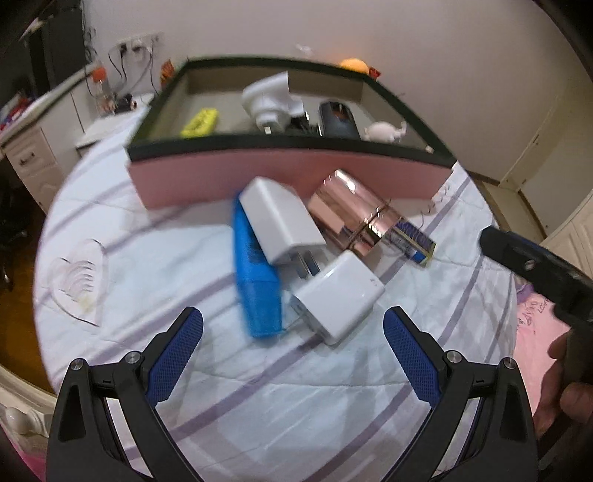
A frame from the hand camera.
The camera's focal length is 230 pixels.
Out of the spot at <179, 224> and the white charger at <337, 296>, closest to the camera is the white charger at <337, 296>.
The distance of the white charger at <337, 296> from the counter at <296, 400> is about 6.3 cm.
Along the camera's viewing axis, the counter at <296, 400> is 10.3 cm out.
Between the spot at <311, 370> and the spot at <331, 286>, the distance is 5.0 cm.
From the spot at <307, 428> to the spot at <171, 303> it is 10.5 cm.
Depth-wise, the spot at <111, 151> exceeds the spot at <331, 286> by 5.2 cm.
The estimated depth of the spot at <311, 370> from the camera is 11.3 cm.
